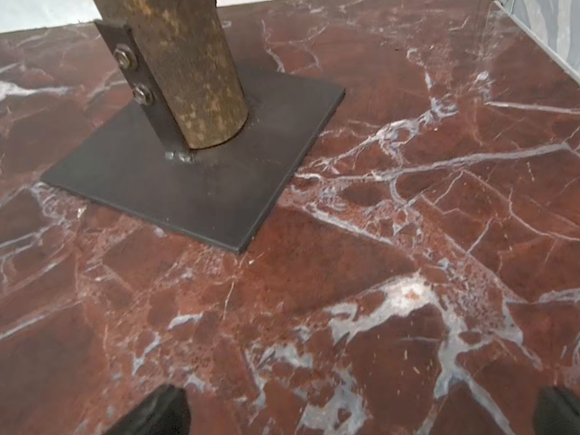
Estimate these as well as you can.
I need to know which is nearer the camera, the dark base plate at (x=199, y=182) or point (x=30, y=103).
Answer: The dark base plate at (x=199, y=182)
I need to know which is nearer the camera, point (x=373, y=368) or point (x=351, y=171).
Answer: Point (x=373, y=368)
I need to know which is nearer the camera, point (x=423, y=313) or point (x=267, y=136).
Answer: Point (x=423, y=313)
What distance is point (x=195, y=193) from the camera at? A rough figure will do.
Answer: About 229 mm
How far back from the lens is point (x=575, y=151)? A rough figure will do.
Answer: About 202 mm
